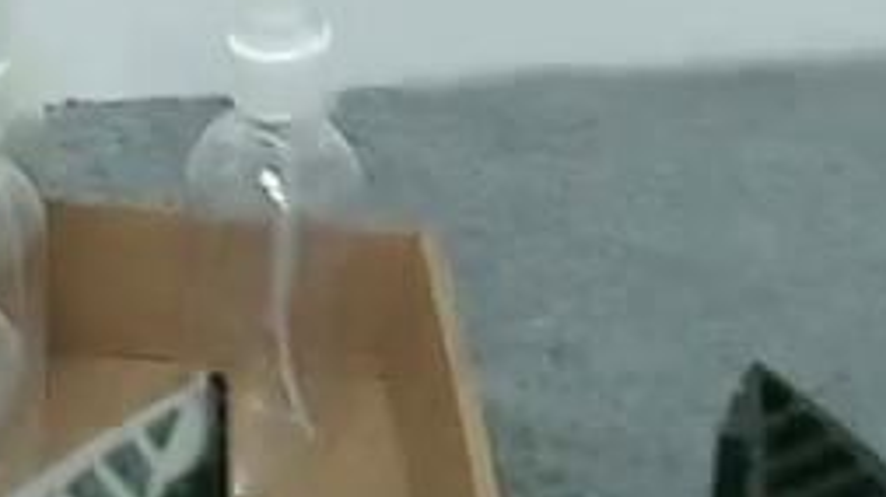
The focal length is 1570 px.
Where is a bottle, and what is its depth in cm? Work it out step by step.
Position in the image: (274, 166)
Edge pixels: (209, 216), (362, 196)
Size in pixels = sqrt((362 - 209)^2 + (216 - 196)^2) = 154 px
Real size: about 3.9 cm
Depth = focal length * real size / size in pixels = 1570 * 3.9 / 154 = 39.8 cm
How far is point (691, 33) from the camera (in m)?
0.704
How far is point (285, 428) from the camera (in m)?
0.442
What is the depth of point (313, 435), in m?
0.443
